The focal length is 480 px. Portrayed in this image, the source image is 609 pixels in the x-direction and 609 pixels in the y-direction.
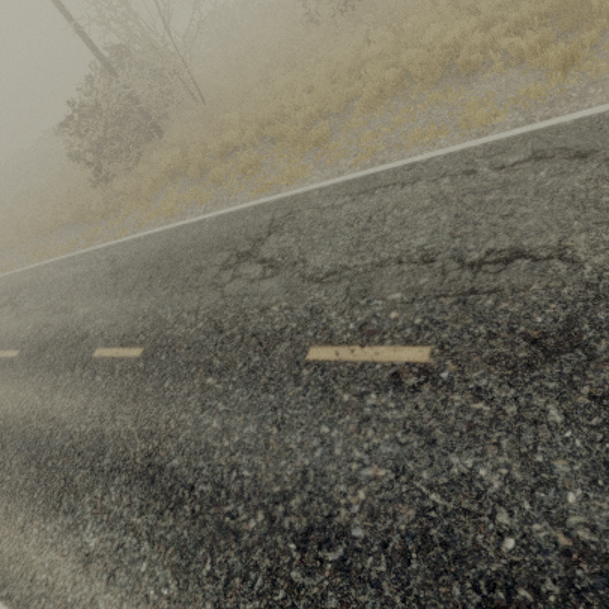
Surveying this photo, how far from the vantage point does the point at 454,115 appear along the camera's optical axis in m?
7.90

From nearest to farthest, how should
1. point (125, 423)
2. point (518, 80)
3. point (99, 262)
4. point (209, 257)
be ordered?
point (125, 423) → point (518, 80) → point (209, 257) → point (99, 262)

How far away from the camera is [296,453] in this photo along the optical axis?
509 centimetres

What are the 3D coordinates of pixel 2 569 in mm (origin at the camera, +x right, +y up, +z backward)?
(-4041, -3477, -6627)

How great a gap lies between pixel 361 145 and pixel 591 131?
3959mm

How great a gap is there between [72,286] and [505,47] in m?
10.9

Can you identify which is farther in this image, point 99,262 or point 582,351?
point 99,262

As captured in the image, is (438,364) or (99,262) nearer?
(438,364)

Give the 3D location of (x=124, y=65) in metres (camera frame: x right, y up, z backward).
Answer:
(-6.97, 9.24, -17.20)

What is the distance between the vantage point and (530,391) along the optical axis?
13.8 feet

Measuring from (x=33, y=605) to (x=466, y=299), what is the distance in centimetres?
607

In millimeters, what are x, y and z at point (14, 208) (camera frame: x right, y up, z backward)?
(-16169, 5387, -25348)

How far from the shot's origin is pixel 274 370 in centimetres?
599

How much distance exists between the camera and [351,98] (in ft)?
35.4

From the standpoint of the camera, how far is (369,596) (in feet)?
13.1

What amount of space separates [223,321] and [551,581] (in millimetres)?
4988

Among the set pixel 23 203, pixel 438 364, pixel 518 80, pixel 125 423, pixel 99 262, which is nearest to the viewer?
pixel 438 364

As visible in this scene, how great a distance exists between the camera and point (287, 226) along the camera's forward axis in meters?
8.11

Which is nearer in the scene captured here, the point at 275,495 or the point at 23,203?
the point at 275,495

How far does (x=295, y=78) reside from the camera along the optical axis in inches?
506

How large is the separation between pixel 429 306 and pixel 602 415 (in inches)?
74.9

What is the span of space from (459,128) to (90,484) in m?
7.53

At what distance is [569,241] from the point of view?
4884 millimetres
